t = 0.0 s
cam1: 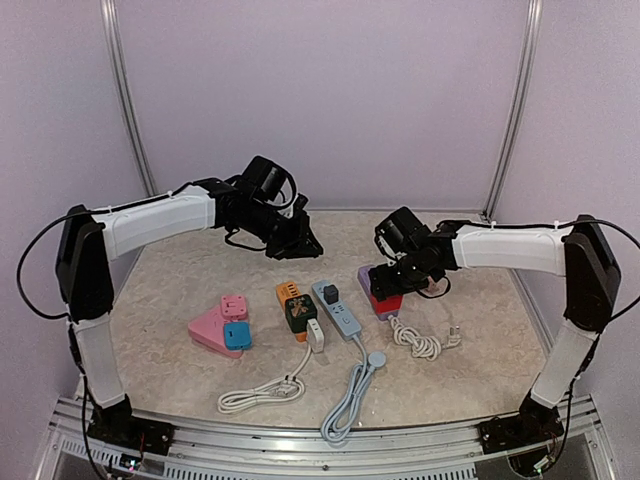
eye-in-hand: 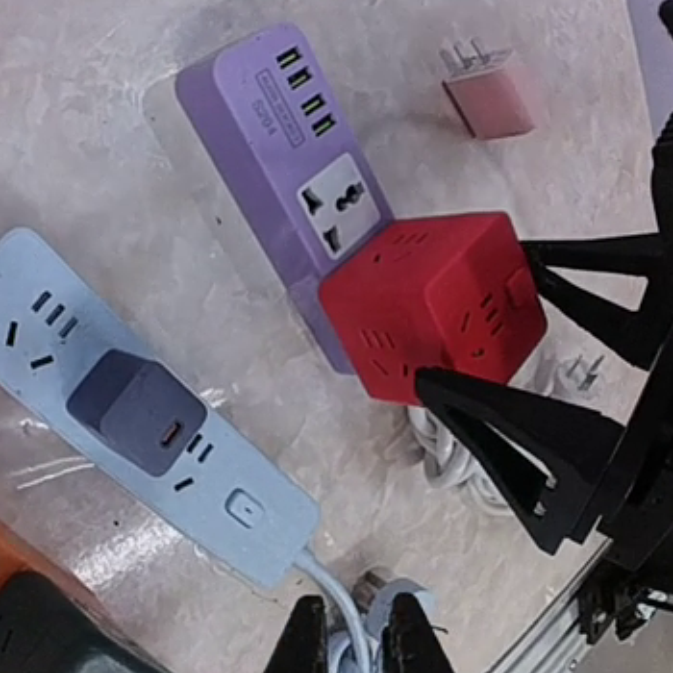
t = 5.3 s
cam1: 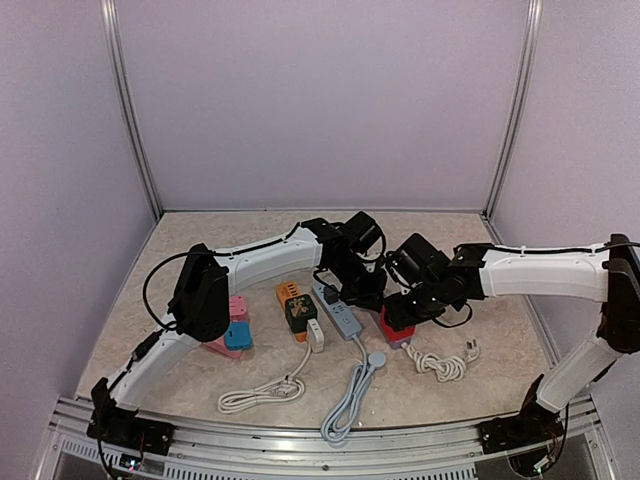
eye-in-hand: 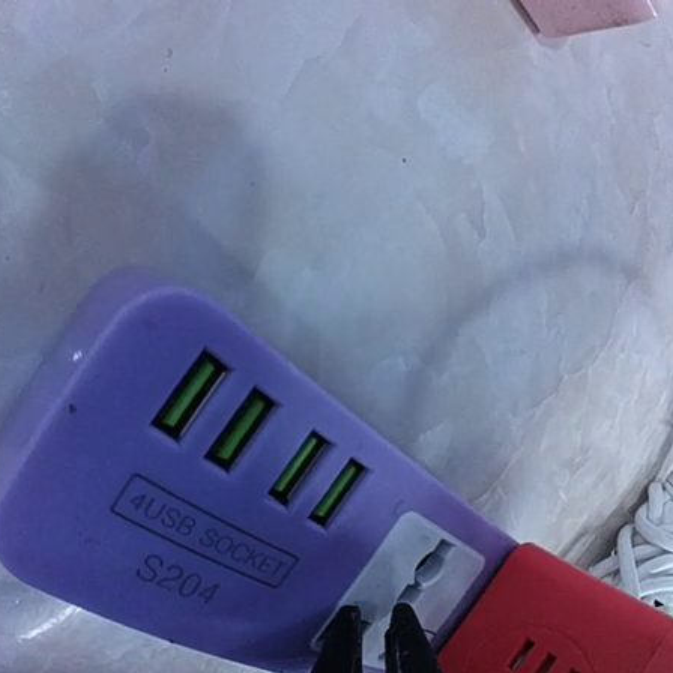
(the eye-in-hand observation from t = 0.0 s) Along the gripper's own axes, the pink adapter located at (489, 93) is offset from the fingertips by 3 in to the right, 1 in up and 12 in forward.
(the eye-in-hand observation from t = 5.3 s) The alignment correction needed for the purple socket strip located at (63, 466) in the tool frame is 2 in to the left and 2 in up.
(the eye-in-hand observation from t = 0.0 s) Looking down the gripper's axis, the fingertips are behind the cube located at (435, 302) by 6 in.
